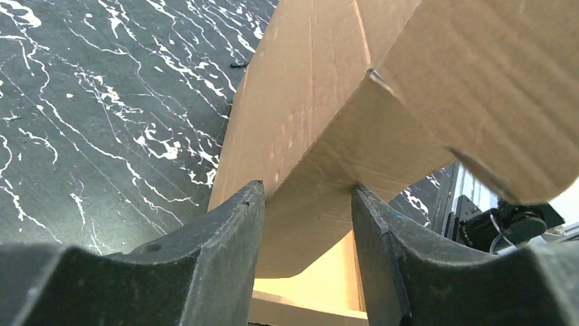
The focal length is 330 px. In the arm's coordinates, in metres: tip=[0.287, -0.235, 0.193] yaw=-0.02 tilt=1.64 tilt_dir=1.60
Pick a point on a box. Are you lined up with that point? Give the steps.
Box: pixel (424, 67)
Spot straight below the gripper: (306, 187)
Gap right in the image ≈ -0.008 m (as if seen from straight overhead; perspective puts the point's pixel right of the landing spot)
Gap up in the image ≈ -0.008 m (as if seen from straight overhead; perspective puts the point's pixel above the landing spot)
Image right, in the arm's axes = (cos(yaw), sin(yaw)) = (cos(-0.02), sin(-0.02)) = (1.000, -0.020)
Image up, in the arm's axes = (-sin(yaw), cos(yaw)) = (0.020, 1.000)
Move = gap right × image right + gap up × image up = -0.008 × (1.000, -0.020) + (-0.008) × (0.020, 1.000) = (-0.008, -0.008) m
New position = tip + move = (0.287, -0.235) + (-0.008, -0.008) = (0.279, -0.243) m
Length of the move = √((-0.008)² + (-0.008)²) = 0.011 m
Lined up (within 0.02 m)? 0.011 < 0.02, so yes
